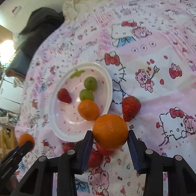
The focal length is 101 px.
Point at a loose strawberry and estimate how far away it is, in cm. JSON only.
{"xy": [130, 107], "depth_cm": 15.2}
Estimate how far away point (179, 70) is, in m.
0.14
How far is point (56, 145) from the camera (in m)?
0.23
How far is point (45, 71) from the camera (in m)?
0.36
